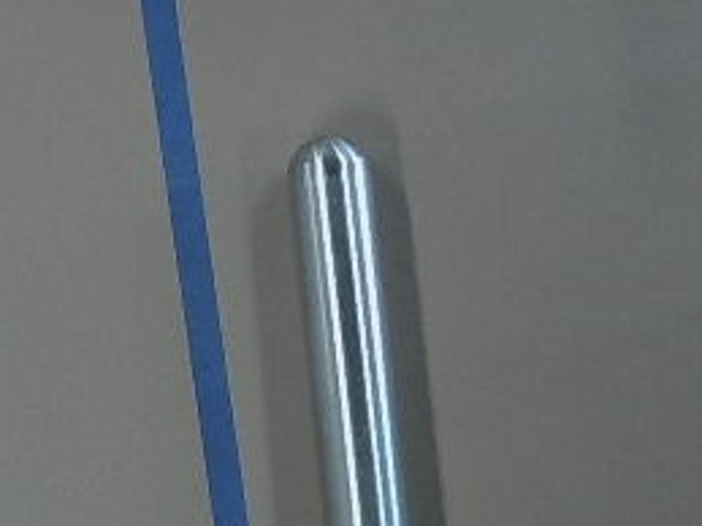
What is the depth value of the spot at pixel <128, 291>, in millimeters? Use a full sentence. The spot at pixel <128, 291> lies at roughly 362 mm from the camera.
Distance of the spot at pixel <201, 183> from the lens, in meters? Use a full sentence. Looking through the camera, the spot at pixel <201, 183> is about 0.365 m away.
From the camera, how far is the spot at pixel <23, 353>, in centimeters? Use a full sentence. The estimated depth of the spot at pixel <23, 353> from the camera is 35.9 cm.
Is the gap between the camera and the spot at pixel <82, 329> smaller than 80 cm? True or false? true
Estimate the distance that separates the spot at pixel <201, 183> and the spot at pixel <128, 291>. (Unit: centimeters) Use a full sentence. Taking depth into account, the spot at pixel <201, 183> and the spot at pixel <128, 291> are 3.8 cm apart.
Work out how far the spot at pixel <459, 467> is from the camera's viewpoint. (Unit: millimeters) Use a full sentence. The spot at pixel <459, 467> is at a depth of 371 mm.
